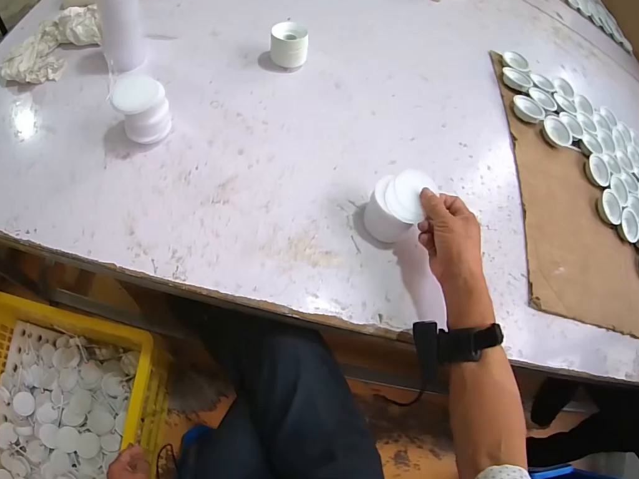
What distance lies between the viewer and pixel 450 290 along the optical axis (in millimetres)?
413

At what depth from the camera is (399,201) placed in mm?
451

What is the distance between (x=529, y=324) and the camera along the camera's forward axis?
19.88 inches

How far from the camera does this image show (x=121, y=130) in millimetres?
478

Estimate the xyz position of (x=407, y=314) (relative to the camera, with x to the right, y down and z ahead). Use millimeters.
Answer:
(111, 92, 467)

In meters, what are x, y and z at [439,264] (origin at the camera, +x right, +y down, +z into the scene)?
(0.140, 0.027, 0.432)

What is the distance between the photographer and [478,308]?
0.387m

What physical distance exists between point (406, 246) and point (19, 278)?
3.536 feet

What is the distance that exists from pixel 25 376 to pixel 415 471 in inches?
50.65

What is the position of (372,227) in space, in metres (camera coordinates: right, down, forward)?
(0.070, -0.017, 0.502)

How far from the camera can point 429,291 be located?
1.582 feet

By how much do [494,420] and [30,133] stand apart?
0.724 meters

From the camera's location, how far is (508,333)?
1.621 feet

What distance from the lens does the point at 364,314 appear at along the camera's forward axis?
1.490 ft

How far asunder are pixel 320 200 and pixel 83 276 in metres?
0.988

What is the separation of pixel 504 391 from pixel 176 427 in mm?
972

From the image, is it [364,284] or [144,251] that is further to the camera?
[364,284]

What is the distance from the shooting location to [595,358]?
1.693ft

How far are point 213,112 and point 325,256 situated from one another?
269mm
